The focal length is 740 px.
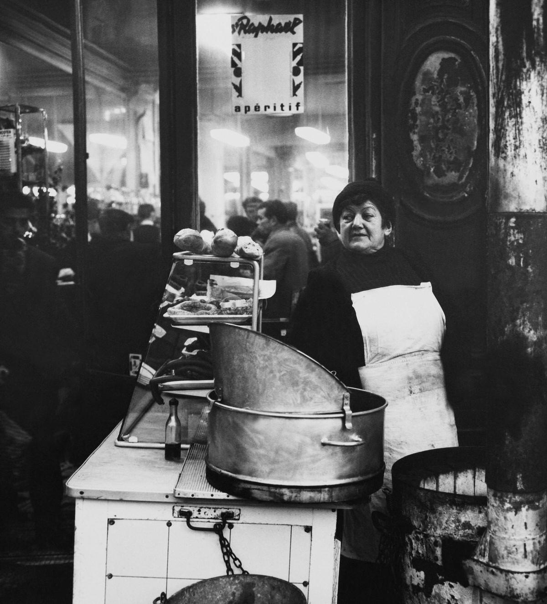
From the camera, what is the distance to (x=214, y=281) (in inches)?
142

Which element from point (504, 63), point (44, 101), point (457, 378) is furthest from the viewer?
point (44, 101)

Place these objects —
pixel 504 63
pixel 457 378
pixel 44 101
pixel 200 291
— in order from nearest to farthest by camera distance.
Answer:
pixel 504 63 < pixel 200 291 < pixel 457 378 < pixel 44 101

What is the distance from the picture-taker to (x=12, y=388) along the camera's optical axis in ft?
16.1

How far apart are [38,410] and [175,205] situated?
5.47 feet

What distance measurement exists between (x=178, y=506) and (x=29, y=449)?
92.2 inches

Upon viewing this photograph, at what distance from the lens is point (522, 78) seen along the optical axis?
2309 mm

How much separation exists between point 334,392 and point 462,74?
2949 mm

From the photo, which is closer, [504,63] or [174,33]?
[504,63]

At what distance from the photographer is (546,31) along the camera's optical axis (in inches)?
91.1

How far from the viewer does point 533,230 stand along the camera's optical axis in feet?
7.72

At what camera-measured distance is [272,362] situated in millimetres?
2451

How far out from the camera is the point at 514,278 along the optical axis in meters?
2.37

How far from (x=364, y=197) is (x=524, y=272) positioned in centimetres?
160

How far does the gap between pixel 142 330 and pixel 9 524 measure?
158cm

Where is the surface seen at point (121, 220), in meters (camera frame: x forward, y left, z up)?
(5.75, 1.18, 0.63)

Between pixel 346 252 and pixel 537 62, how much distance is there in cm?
173

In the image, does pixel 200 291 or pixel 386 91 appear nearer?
pixel 200 291

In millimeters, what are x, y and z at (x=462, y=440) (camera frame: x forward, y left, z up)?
(4715, -1206, -883)

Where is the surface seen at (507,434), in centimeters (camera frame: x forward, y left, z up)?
(242, -77, -43)

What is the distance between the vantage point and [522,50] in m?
2.31

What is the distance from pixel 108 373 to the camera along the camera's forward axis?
536cm

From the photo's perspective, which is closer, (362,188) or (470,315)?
(362,188)
